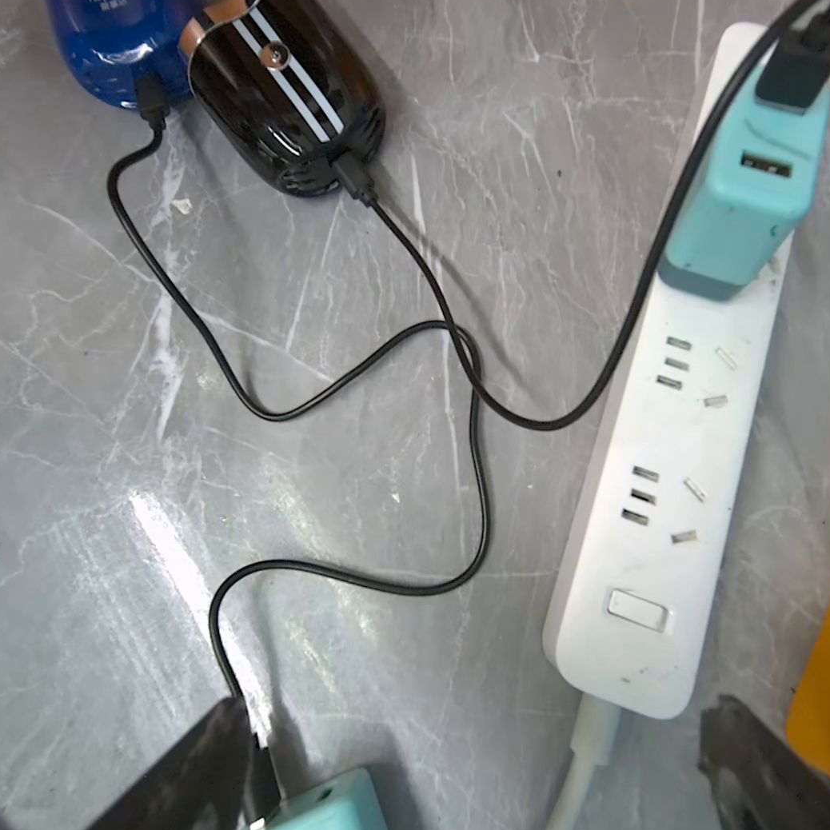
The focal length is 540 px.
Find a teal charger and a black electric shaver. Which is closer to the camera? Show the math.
Teal charger: pixel (748, 205), depth ≈ 13.1 cm
Black electric shaver: pixel (284, 85), depth ≈ 18.4 cm
Depths: 13.1 < 18.4
Answer: teal charger
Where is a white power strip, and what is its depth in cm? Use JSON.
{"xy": [631, 605], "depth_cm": 15.5}
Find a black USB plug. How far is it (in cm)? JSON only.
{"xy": [807, 56], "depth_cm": 12.1}
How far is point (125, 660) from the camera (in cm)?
17.7
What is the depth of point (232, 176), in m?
0.213
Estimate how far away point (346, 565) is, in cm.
18.3
